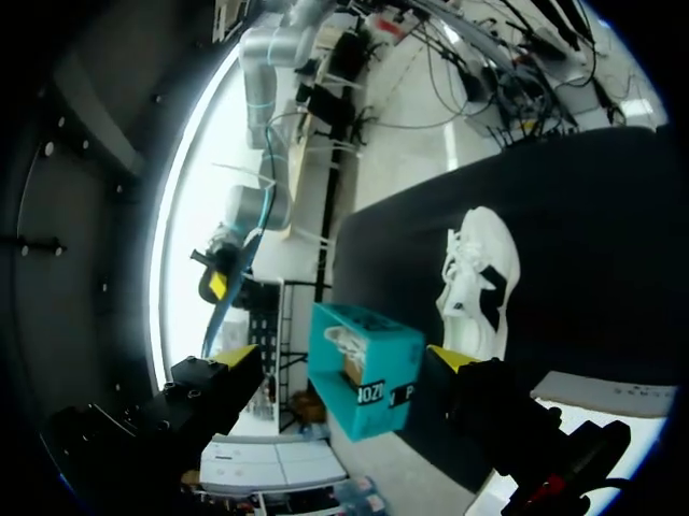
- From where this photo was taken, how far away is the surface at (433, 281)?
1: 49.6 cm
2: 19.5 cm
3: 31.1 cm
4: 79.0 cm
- 1
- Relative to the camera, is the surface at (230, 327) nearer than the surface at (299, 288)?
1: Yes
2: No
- 1
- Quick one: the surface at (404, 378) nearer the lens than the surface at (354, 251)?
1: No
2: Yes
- 2
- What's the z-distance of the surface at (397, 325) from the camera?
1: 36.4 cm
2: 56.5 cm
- 2
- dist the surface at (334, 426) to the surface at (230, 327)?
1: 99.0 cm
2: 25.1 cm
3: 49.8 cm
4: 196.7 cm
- 4
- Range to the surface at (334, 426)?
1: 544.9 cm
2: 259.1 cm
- 2
